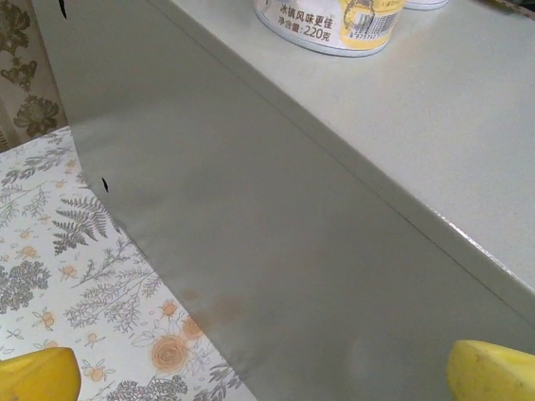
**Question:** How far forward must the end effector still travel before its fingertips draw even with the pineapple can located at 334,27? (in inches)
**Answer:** 4.7

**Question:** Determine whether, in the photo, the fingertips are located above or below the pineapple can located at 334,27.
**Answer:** below

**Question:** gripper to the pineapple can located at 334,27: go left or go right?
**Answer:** right

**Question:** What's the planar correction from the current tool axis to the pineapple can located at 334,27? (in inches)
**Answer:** right 1.3 and up 3.2

